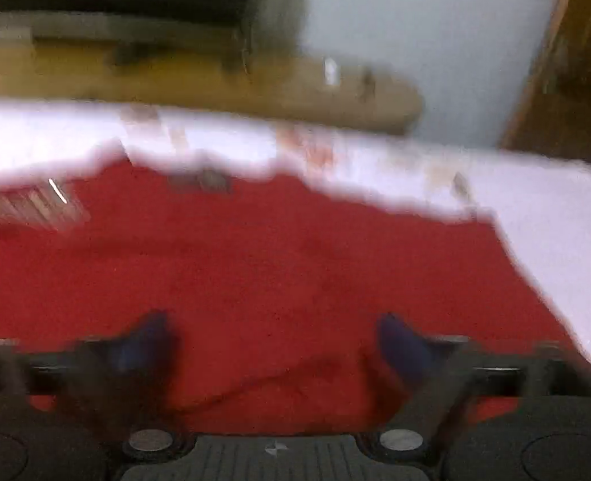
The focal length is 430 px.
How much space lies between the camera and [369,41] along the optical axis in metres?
1.036

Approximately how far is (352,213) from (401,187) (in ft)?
0.316

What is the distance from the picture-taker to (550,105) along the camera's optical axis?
3.731 feet

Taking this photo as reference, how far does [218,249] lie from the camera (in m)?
0.224

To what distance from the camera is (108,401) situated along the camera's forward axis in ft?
0.237

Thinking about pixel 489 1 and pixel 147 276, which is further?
pixel 489 1

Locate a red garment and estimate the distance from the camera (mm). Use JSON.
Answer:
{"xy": [28, 208], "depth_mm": 208}

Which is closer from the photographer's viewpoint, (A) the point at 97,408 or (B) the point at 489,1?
(A) the point at 97,408

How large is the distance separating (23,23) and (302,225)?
691 mm

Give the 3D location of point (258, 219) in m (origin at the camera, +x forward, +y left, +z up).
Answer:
(0.256, 0.022, 0.012)

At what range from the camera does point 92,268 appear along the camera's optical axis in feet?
0.626

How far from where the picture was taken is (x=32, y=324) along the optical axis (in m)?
0.156

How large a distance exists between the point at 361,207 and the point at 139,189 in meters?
0.146

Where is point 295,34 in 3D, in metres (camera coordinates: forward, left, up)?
(0.985, -0.004, 0.508)

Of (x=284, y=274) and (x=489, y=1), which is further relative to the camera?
(x=489, y=1)

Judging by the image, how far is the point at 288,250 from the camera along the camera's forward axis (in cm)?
23.9

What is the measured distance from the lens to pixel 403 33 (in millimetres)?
1040

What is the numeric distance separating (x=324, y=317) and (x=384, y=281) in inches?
2.06
